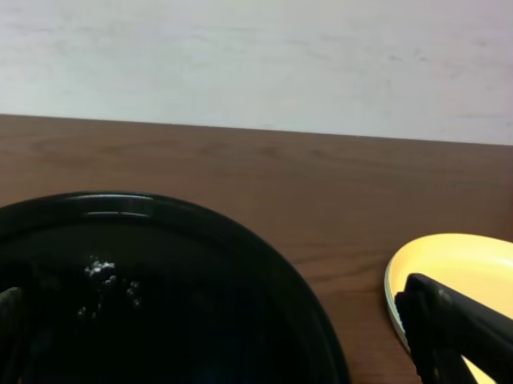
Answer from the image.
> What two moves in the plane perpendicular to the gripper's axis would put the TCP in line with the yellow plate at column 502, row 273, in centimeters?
right: 27.2; down: 15.3
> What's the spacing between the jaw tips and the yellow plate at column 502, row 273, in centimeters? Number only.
37.2
